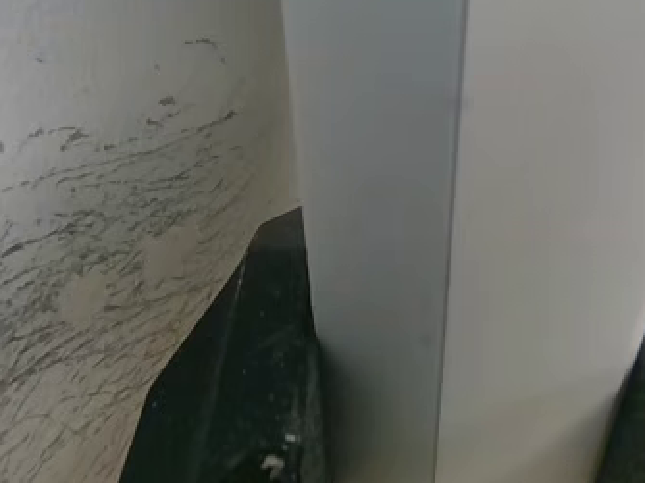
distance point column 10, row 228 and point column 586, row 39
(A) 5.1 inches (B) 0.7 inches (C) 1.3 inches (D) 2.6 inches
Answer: D
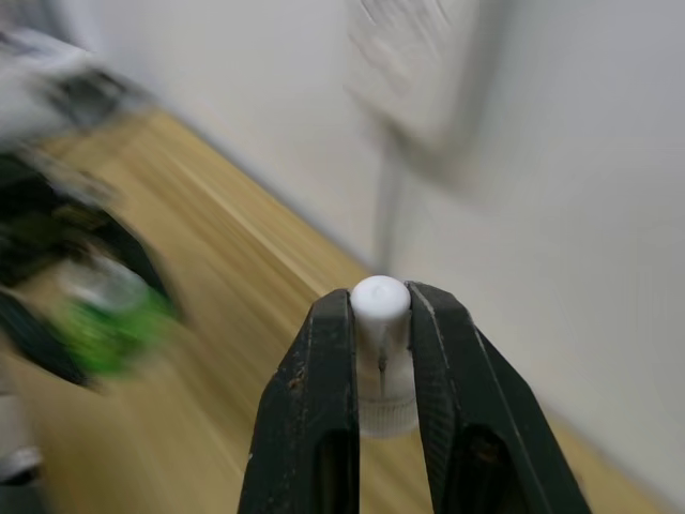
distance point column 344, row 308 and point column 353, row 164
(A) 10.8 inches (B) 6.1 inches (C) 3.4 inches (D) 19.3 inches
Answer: A
